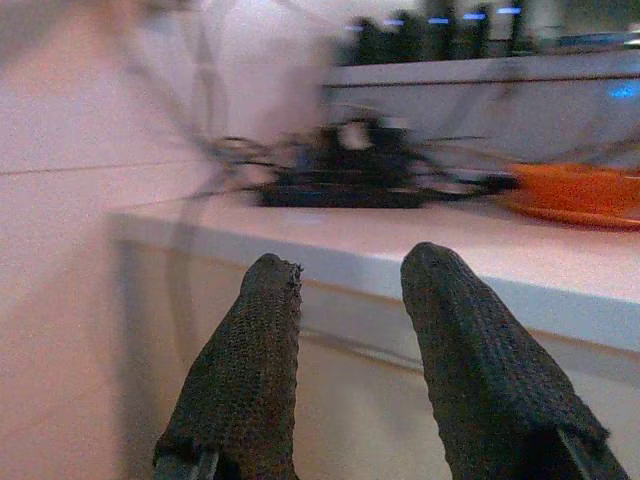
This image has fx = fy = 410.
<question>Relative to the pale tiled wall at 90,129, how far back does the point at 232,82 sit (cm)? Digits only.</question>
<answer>17.7</answer>
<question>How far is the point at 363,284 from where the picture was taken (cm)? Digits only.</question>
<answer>34.1</answer>
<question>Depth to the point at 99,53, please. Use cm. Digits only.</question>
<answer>45.3</answer>
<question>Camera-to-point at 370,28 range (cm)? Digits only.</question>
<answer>85.2</answer>
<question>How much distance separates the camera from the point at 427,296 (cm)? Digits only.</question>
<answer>8.6</answer>
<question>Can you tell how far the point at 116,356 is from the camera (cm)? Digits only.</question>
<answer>52.6</answer>
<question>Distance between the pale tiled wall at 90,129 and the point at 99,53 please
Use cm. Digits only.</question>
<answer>8.6</answer>
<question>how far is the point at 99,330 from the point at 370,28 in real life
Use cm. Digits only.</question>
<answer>76.4</answer>
